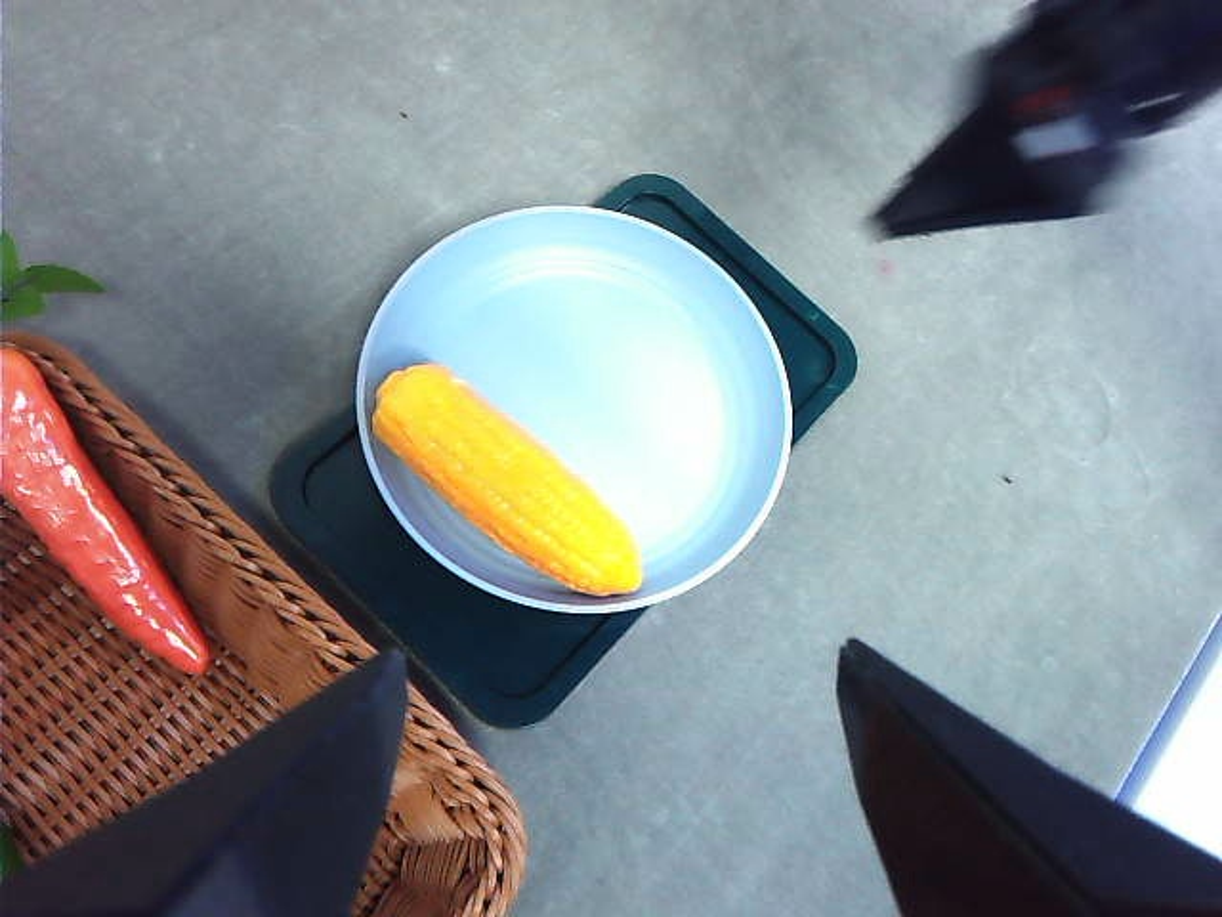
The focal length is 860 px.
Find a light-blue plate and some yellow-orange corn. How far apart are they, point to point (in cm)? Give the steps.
Light-blue plate: pixel (596, 325), depth ≈ 44.2 cm
Yellow-orange corn: pixel (499, 476), depth ≈ 36.4 cm
Difference across the image ≈ 8.5 cm
Depth difference = 44.2 - 36.4 = 7.8 cm
Distance = sqrt(difference across the image^2 + depth difference^2) = sqrt(8.5^2 + 7.8^2) = 11.5 cm
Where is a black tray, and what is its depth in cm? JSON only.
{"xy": [510, 660], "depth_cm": 37.9}
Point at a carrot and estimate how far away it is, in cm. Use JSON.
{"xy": [52, 482], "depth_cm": 31.9}
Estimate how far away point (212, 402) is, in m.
0.397
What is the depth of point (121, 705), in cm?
34.0
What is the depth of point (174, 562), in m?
0.344
